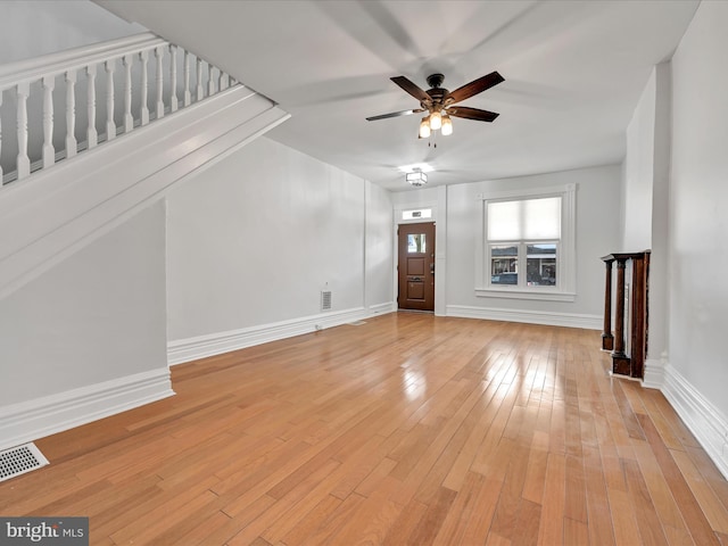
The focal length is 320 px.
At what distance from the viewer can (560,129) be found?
13.2 ft

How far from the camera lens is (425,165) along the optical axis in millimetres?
5496

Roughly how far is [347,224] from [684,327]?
474 cm

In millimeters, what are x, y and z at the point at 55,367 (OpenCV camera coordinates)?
(-1993, 613, 2047)

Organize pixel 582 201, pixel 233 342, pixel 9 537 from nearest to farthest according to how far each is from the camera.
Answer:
pixel 9 537 < pixel 233 342 < pixel 582 201

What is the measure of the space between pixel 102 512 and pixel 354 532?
108 centimetres

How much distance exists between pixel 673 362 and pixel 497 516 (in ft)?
7.52

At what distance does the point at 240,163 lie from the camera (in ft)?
13.3

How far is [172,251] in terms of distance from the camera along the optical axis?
3.40 metres

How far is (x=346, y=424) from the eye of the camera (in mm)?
2127

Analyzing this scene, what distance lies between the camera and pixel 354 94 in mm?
3236

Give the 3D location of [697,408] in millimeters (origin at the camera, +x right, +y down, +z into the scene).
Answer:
(2144, 873, 2037)

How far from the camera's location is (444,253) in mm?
6848

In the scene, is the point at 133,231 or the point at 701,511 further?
the point at 133,231

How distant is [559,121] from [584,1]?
1951mm

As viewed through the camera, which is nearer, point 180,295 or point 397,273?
point 180,295

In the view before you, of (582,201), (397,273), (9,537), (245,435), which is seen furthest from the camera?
(397,273)

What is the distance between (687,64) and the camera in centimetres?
236

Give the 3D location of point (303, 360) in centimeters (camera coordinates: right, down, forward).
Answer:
(-69, 99, 360)

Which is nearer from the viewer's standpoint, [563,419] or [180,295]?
[563,419]

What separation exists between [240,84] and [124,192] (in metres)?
1.63

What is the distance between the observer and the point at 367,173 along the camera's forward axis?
19.9 ft

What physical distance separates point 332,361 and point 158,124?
8.83 feet
